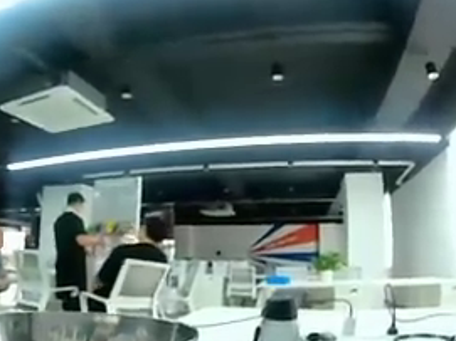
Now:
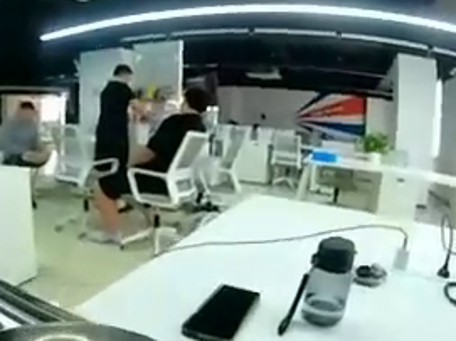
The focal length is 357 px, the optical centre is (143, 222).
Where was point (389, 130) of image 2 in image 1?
[341, 249]
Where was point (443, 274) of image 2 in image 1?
[392, 332]
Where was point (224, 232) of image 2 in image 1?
hidden
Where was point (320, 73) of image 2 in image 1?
[272, 205]
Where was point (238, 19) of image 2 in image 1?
[194, 156]
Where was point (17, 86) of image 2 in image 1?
out of view
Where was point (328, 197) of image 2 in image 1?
hidden
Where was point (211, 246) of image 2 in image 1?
hidden
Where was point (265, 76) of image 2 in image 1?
[219, 213]
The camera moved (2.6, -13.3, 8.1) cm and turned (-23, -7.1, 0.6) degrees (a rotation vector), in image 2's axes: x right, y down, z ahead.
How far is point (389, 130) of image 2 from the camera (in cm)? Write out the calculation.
Match in image 1: (341, 249)
Lens distortion: too large to triangulate
Estimated depth ≈ 429.1 cm
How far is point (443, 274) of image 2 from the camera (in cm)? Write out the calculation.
Match in image 1: (392, 332)
Lens distortion: too large to triangulate
Estimated depth ≈ 60.4 cm
